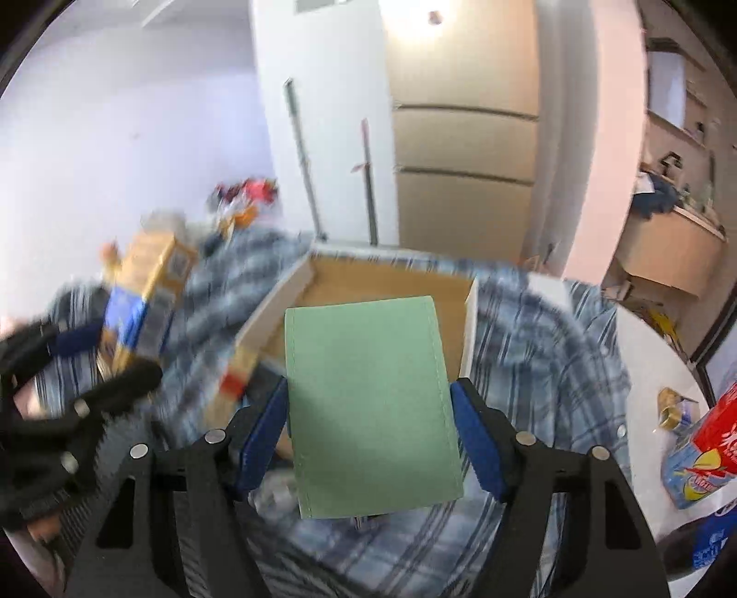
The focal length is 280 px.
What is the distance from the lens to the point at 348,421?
0.108m

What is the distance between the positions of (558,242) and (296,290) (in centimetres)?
130.7

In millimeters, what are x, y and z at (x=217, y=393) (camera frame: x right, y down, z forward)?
(-137, 78, 224)

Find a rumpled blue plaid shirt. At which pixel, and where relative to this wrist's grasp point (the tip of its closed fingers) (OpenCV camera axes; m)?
(544, 350), offset (0.205, 0.014, 0.152)

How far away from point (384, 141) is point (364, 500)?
160.2cm

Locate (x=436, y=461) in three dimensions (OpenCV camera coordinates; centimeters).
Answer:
(2.8, 6.3, 10.1)

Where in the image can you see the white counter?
[654, 350]

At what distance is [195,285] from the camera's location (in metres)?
0.379

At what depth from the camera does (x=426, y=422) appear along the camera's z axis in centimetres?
10.7

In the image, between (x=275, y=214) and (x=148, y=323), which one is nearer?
(x=148, y=323)

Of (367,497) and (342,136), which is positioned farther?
(342,136)

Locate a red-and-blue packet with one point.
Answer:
[705,446]

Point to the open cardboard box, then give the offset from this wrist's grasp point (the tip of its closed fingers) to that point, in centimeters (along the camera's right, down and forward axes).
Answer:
(392,285), offset (3.3, -6.6, 26.0)

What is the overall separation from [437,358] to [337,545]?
183mm

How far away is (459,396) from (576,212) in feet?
4.138

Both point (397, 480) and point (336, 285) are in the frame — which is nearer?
point (397, 480)

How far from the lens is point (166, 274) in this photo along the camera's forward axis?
10.9cm

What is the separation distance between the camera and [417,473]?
9.9 cm

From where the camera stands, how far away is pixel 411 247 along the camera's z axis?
46.56 inches

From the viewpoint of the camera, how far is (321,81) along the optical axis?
3.881 feet

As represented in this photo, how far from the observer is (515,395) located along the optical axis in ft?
0.843
